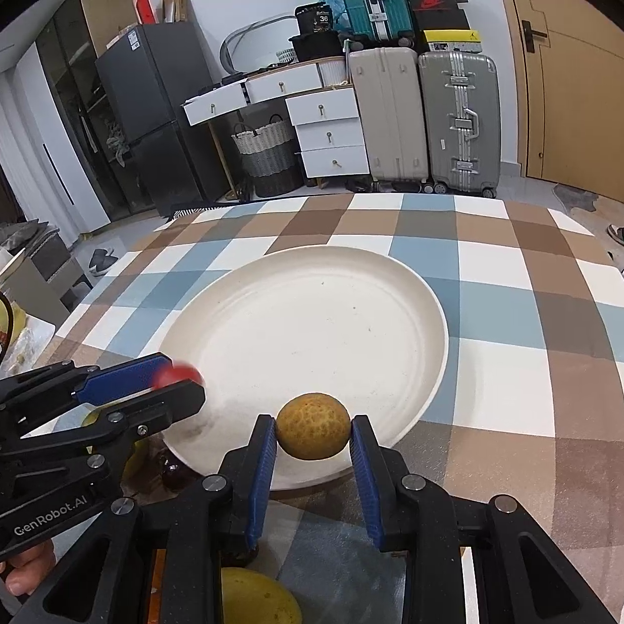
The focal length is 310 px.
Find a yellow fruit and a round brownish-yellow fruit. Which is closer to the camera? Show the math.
Yellow fruit: at (257, 610), depth ≈ 8.0 cm
Round brownish-yellow fruit: at (312, 427), depth ≈ 11.1 cm
Compare the depths: 8.0 < 11.1
Answer: yellow fruit
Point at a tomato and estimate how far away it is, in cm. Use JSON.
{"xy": [178, 375], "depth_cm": 15.7}
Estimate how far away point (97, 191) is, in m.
2.039
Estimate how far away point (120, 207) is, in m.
2.164
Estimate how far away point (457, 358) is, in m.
0.183
